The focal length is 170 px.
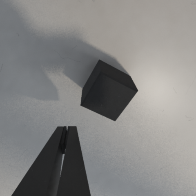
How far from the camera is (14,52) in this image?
137mm

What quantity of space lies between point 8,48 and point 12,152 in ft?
0.397

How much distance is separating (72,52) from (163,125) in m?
0.117

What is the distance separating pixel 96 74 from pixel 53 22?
0.171 ft

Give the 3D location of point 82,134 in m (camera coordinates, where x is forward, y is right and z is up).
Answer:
(0.181, -0.016, -0.039)

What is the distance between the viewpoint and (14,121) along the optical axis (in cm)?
17.1

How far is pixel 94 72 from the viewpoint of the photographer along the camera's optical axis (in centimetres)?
13.7

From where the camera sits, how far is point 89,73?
0.149 metres

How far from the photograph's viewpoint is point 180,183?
0.224 metres

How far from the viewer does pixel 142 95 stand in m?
0.160

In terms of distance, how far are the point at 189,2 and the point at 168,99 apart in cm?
7.9

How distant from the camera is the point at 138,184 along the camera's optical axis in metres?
0.224

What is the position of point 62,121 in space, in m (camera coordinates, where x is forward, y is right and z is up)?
(0.173, -0.036, -0.024)

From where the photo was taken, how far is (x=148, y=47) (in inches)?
5.50

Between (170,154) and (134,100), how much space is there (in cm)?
8.6

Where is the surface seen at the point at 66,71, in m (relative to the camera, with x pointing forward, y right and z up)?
(0.147, -0.028, 0.023)

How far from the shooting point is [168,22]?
0.131 metres
